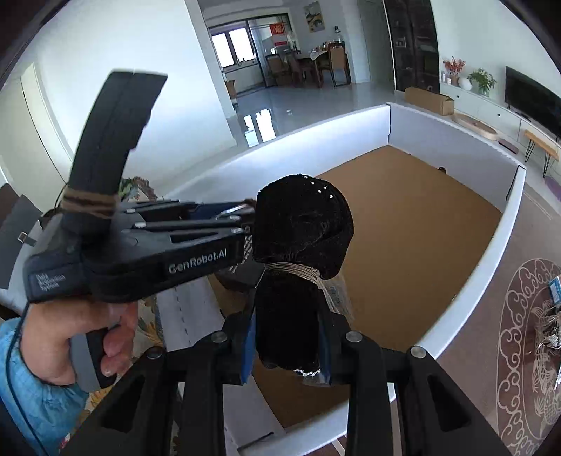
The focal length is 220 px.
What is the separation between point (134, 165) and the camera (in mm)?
1625

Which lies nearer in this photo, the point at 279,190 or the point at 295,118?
the point at 279,190

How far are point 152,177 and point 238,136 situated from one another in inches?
44.34

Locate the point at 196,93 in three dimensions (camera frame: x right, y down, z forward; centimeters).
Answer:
(-77.6, -129.7, 145.3)

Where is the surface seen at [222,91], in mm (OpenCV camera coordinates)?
(-931, -2243, 2577)

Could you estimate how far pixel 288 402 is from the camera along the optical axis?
0.17 m

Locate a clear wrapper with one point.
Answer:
(337, 291)

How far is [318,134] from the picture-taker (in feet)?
1.17

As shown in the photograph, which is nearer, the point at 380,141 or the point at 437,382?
the point at 437,382

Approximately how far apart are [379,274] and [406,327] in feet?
0.24

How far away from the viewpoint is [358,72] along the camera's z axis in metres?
3.17

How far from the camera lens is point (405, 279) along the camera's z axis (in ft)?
0.74

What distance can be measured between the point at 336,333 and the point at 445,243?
255 mm

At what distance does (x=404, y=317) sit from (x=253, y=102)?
13.902 ft

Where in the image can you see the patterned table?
[526,316]

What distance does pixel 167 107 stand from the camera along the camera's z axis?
4.630 feet

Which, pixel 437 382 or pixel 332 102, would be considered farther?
pixel 332 102

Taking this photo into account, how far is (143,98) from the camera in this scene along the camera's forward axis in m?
0.07

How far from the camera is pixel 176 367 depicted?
0.06m
